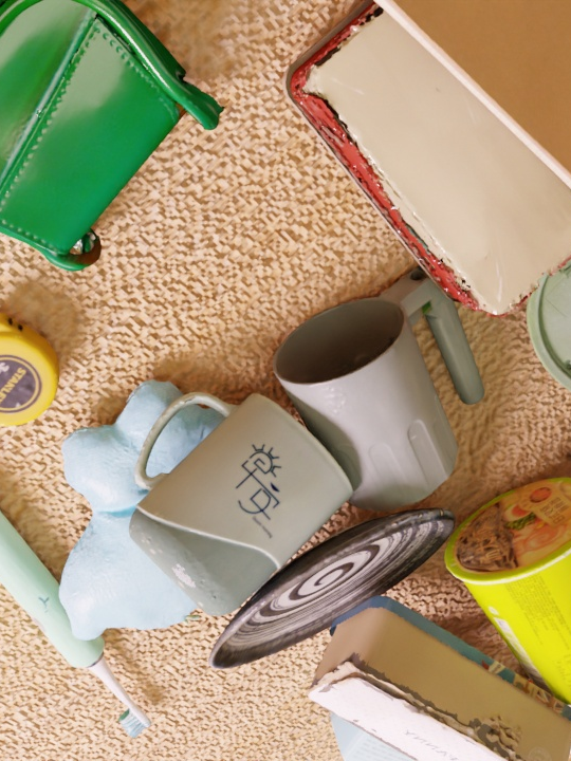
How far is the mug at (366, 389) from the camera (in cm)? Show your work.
Edge pixels: (326, 308), (437, 489)
Actual size ≈ 12.9 cm
Size in pixels = √((437 − 326)² + (489 − 308)²) = 212 px
Focal length ≈ 970 px
Depth = focal length × actual size / size in pixels = 970 × 12.9 / 212 = 59.0 cm
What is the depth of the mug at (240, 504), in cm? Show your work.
Edge pixels: (150, 559), (293, 417)
Actual size ≈ 11.5 cm
Size in pixels = √((293 − 150)² + (559 − 417)²) = 202 px
Depth = focal length × actual size / size in pixels = 970 × 11.5 / 202 = 55.2 cm
